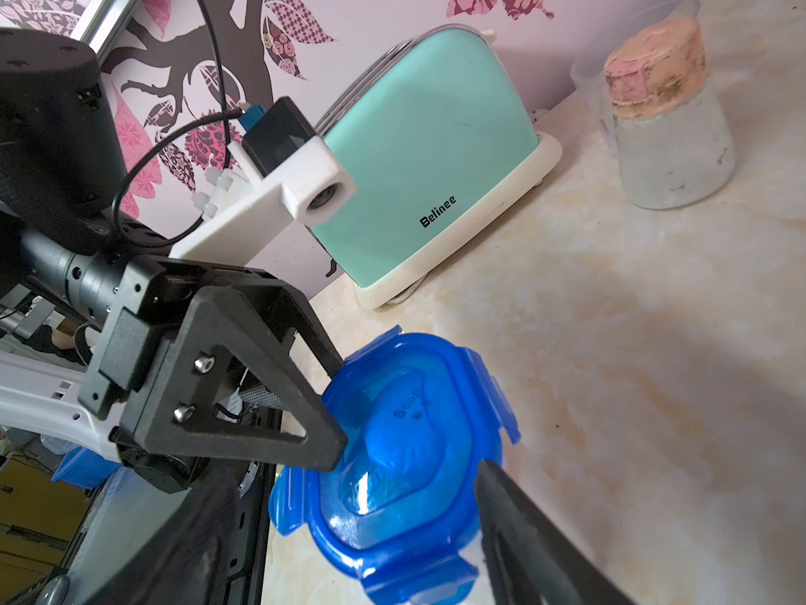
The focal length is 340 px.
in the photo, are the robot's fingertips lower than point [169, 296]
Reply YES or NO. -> YES
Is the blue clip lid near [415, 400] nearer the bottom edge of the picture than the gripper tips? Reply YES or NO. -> NO
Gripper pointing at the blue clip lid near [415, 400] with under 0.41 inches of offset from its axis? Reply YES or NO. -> NO
